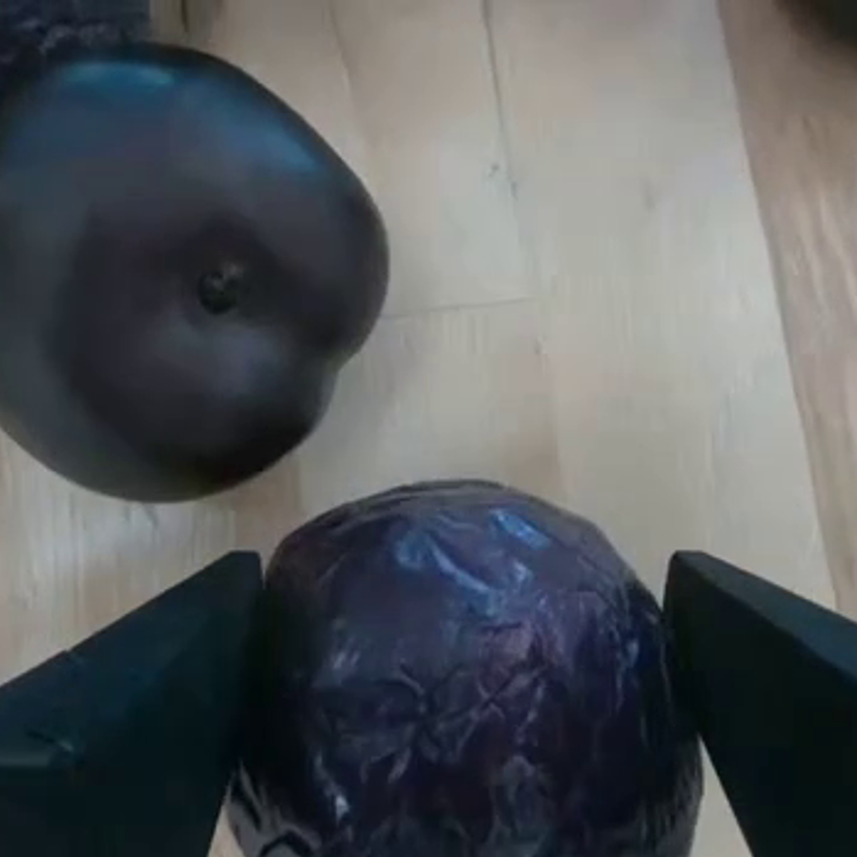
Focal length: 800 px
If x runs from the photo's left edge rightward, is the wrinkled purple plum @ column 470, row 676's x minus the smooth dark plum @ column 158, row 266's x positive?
yes
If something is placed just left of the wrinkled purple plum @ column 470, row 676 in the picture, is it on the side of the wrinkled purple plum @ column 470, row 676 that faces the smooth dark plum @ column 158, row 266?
yes
